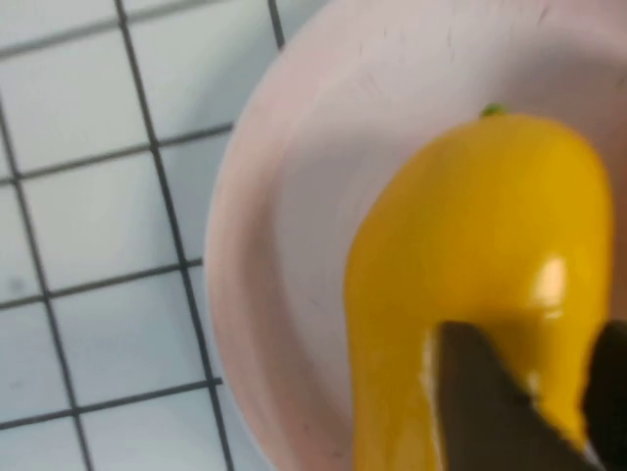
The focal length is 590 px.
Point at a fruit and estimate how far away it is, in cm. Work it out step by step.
Location: (488, 235)
Opposite edges: (345, 291), (607, 291)
Apparent size = 607 - 345 = 262 px
Physical size ≈ 6.4 cm
Depth = focal length · physical size / apparent size = 590 · 6.4 / 262 = 14.4 cm
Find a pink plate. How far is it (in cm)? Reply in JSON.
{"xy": [379, 74], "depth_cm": 19.1}
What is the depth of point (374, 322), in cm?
14.8
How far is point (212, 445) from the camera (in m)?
0.21
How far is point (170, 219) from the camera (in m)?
0.20
